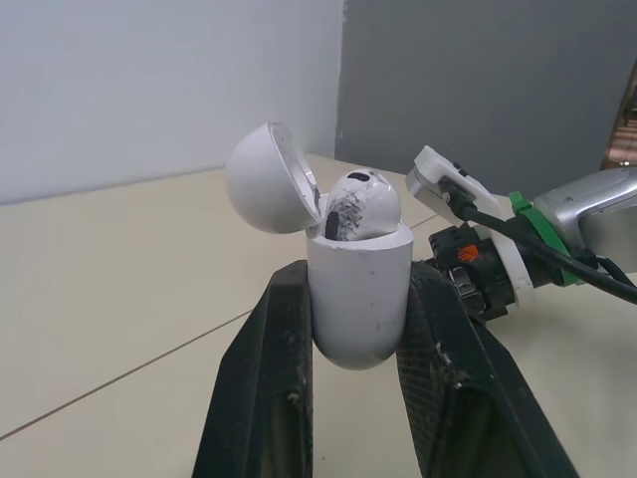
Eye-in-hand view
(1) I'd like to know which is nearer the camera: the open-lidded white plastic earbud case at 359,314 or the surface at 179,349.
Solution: the open-lidded white plastic earbud case at 359,314
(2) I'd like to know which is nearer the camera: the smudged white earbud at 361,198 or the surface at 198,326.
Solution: the smudged white earbud at 361,198
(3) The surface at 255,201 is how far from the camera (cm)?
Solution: 6.9 centimeters
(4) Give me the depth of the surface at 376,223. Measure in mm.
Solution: 71 millimeters
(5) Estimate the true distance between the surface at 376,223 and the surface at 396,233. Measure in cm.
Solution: 0.5 centimeters
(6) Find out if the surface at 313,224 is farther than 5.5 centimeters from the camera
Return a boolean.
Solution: true
